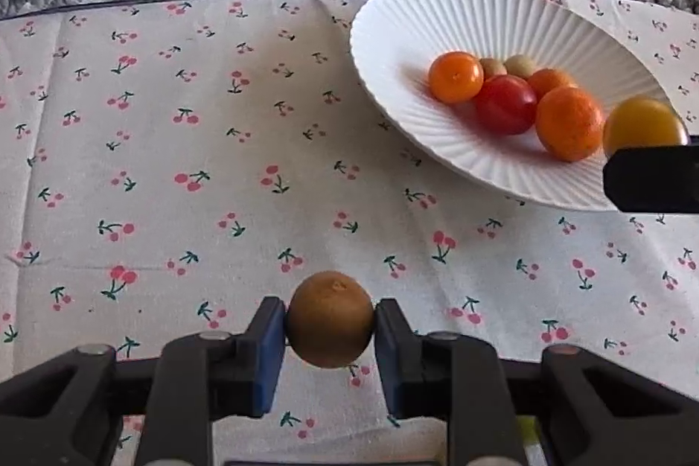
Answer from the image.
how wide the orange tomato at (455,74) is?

I'd say 3.2 centimetres.

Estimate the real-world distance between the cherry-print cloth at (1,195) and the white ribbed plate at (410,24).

The distance is about 26.8 centimetres.

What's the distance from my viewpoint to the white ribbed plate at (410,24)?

Depth: 35.1 centimetres.

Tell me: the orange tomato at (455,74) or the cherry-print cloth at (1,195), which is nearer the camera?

The cherry-print cloth is closer to the camera.

